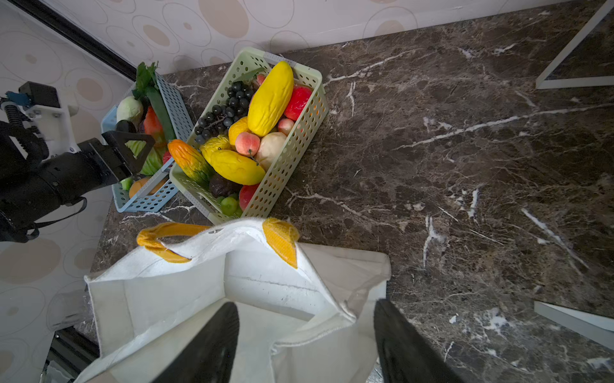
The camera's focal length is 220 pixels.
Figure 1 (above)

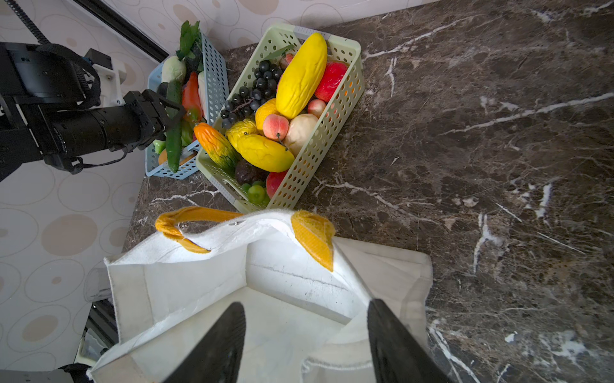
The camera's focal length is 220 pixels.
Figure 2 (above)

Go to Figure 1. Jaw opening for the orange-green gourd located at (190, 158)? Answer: 4.3cm.
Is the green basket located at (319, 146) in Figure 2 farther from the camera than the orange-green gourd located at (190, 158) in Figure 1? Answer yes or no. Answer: No.
